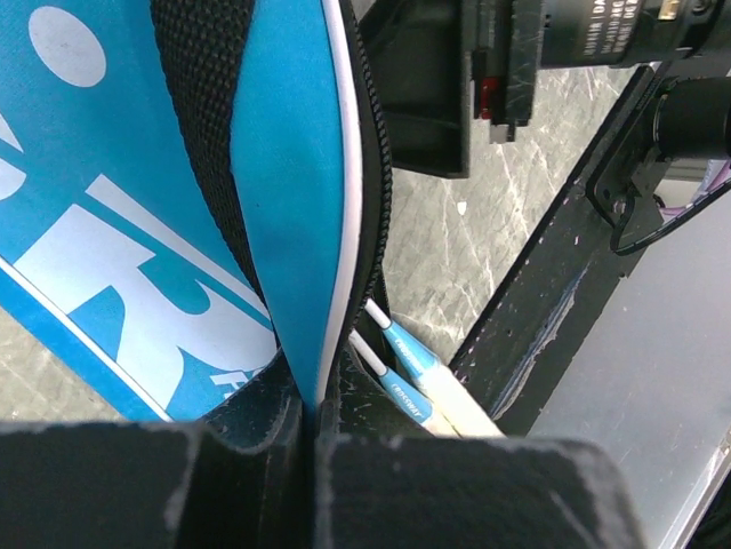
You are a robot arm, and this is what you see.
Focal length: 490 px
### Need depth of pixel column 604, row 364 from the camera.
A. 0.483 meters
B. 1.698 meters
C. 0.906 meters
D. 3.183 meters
A.

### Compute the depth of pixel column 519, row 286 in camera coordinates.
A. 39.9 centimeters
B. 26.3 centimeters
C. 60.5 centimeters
A.

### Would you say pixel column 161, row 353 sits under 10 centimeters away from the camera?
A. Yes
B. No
B.

